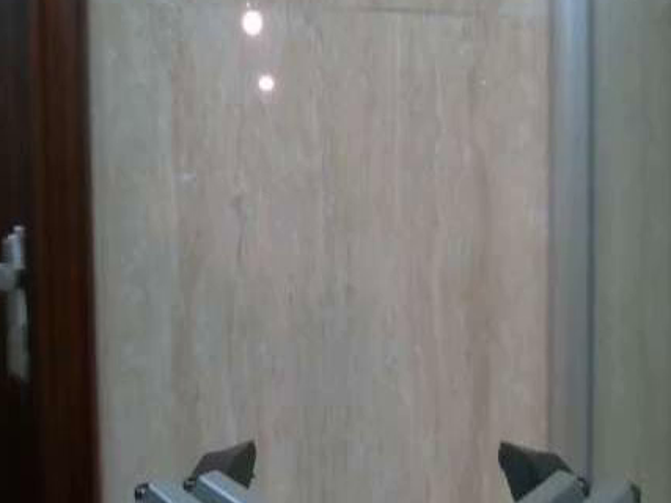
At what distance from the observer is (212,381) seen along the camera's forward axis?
584 millimetres

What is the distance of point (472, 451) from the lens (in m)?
0.607

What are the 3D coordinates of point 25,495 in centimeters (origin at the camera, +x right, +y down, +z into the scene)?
(-40.1, 23.8, 66.4)

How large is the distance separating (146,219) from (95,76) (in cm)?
12.6

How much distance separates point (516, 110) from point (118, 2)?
465 mm

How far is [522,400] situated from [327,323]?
0.249 m

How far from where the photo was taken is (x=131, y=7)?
1.921 ft

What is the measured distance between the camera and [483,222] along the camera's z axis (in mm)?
613

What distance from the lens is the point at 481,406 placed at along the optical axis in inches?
23.96

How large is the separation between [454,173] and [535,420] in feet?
0.803

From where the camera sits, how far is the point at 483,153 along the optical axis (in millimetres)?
614

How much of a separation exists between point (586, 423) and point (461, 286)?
0.605 ft

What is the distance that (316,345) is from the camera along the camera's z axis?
23.39 inches

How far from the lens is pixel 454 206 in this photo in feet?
2.001

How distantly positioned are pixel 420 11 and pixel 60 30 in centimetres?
39.5

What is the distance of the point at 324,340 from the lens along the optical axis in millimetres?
595

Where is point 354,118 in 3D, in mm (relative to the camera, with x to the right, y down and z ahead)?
(23, -115, 602)

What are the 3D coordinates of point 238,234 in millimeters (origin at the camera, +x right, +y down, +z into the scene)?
(-110, -13, 589)
